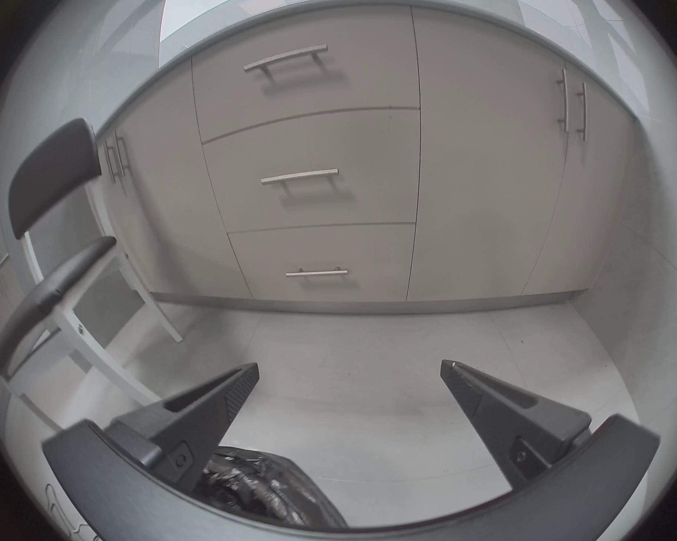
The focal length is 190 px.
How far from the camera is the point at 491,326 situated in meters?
0.511

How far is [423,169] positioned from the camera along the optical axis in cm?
31.6

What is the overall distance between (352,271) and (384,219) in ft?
0.495

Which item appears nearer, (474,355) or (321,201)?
(321,201)

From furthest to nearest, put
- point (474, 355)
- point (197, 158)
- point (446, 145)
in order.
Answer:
point (474, 355) → point (197, 158) → point (446, 145)

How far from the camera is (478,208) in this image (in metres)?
0.338

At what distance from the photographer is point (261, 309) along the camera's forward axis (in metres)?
0.692

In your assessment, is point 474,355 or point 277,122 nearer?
point 277,122

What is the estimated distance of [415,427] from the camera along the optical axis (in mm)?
326

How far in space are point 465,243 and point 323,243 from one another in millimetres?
328

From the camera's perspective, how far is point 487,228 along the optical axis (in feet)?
1.173

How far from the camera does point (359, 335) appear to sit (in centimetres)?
56.2

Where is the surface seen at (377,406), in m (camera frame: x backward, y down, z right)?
(-0.381, 0.312, 0.087)

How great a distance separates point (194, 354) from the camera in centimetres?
52.5

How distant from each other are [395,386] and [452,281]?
11.84 inches

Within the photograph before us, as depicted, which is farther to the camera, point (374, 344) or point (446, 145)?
point (374, 344)

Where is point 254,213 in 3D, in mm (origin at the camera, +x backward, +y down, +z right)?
(-409, -129, -191)

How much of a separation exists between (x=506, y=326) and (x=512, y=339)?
5.6cm

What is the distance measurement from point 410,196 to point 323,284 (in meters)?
0.299

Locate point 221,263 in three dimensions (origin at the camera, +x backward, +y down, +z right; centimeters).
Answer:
(-50.6, -2.1, -33.8)

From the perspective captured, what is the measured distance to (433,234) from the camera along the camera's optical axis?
1.270 ft

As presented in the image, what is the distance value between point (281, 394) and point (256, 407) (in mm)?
72

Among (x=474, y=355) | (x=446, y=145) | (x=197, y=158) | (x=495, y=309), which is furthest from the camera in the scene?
(x=495, y=309)
